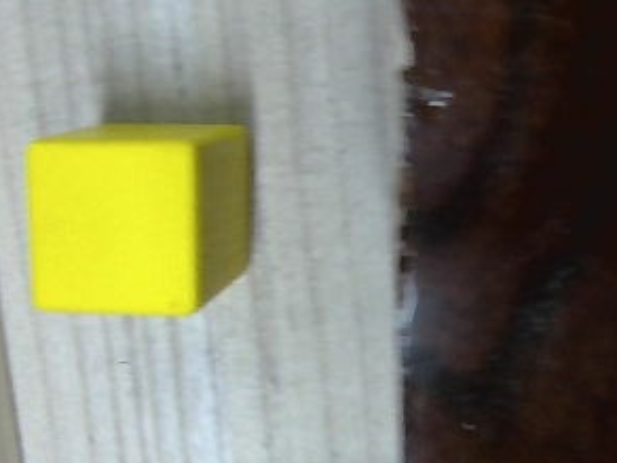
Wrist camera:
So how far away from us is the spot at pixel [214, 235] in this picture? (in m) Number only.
0.273
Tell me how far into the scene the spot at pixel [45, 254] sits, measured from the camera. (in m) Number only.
0.267
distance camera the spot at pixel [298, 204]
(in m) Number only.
0.302
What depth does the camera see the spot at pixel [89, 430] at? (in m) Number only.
0.333
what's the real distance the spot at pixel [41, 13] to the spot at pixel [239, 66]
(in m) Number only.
0.062
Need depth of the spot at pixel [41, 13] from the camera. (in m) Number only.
0.305
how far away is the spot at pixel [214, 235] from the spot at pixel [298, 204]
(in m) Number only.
0.038
